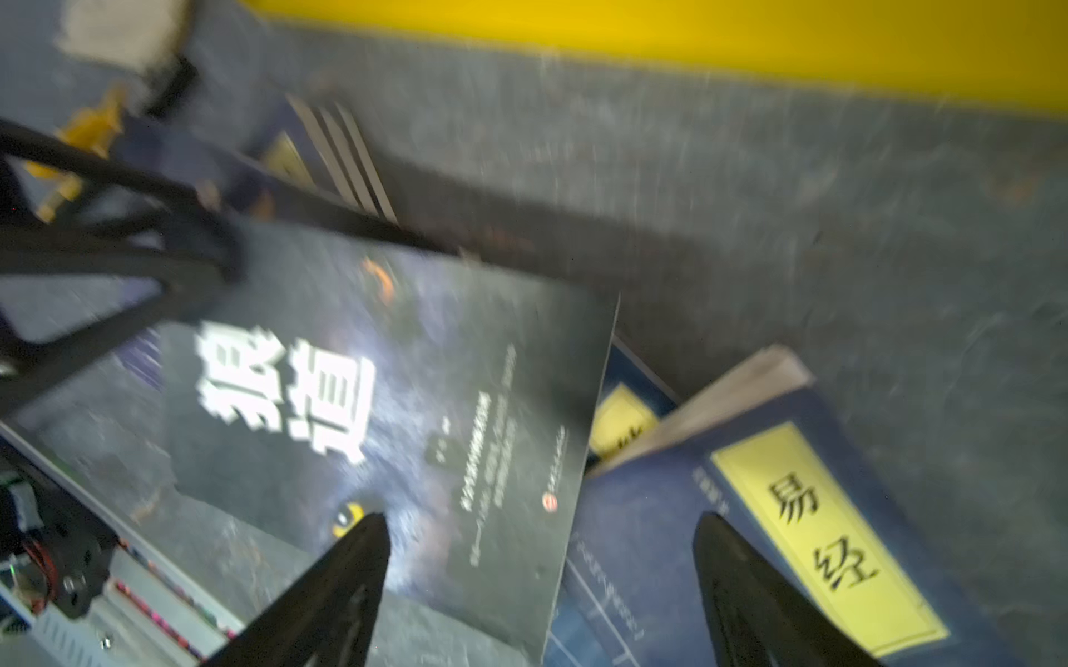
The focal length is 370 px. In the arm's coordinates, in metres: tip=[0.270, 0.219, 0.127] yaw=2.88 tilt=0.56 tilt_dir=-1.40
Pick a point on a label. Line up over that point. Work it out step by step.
Label: pixel (858, 585)
Going straight down, the gripper lands at: (568, 464)
Gap right in the image ≈ 0.105 m
Gap up in the image ≈ -0.039 m
Image right, in the arm's axes = (cos(yaw), sin(yaw)) = (cos(2.88), sin(2.88)) = (-0.966, 0.259)
Image up, in the arm's axes = (-sin(yaw), cos(yaw)) = (-0.259, -0.966)
Move = gap right × image right + gap up × image up = 0.105 × (-0.966, 0.259) + (-0.039) × (-0.259, -0.966) = (-0.091, 0.065) m
Target = tip + move = (0.270, 0.219) + (-0.091, 0.065) = (0.179, 0.284) m
Distance to move = √((-0.091)² + 0.065²) = 0.112 m
Lined up already (within 0.02 m)? 0.112 ≥ 0.02, so no
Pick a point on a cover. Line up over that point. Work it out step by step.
Cover: pixel (387, 378)
Going straight down, the gripper lands at: (568, 464)
Gap right in the image ≈ -0.080 m
Gap up in the image ≈ 0.029 m
Image right, in the arm's axes = (cos(yaw), sin(yaw)) = (cos(2.88), sin(2.88)) = (-0.966, 0.259)
Image up, in the arm's axes = (-sin(yaw), cos(yaw)) = (-0.259, -0.966)
Move = gap right × image right + gap up × image up = -0.080 × (-0.966, 0.259) + 0.029 × (-0.259, -0.966) = (0.070, -0.049) m
Target = tip + move = (0.270, 0.219) + (0.070, -0.049) = (0.340, 0.170) m
Distance to move = √(0.070² + (-0.049)²) = 0.085 m
Lined up already (within 0.02 m)? 0.085 ≥ 0.02, so no
